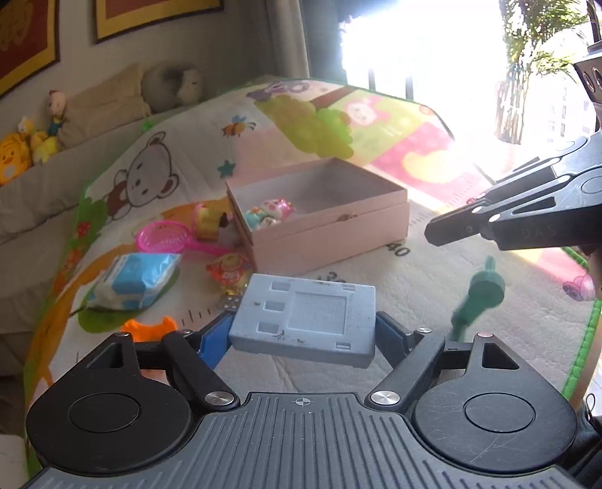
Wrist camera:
Which object, the spot at pixel (x=83, y=140) or the spot at pixel (x=473, y=58), has more distance to the camera? My answer is the spot at pixel (x=473, y=58).
how far the printed play mat at (x=414, y=286) from the spot at pixel (x=217, y=195)
Report lengths in millimetres. It comes to 462 millimeters.
Is the spot at pixel (x=257, y=151) more remote from the camera than the printed play mat at (x=414, y=286)? Return a boolean. True
Now find how far the spot at pixel (x=363, y=146) is from the spot at pixel (x=473, y=58). Report lengths in millimetres. Straight line: 1875 millimeters.
Is the spot at pixel (x=217, y=195) more distant from the camera than 1000 millimeters? Return a boolean. False
What depth would a depth sensor at the camera report for the spot at pixel (x=363, y=146)? Report lengths in millimetres. Depth: 575 millimeters.
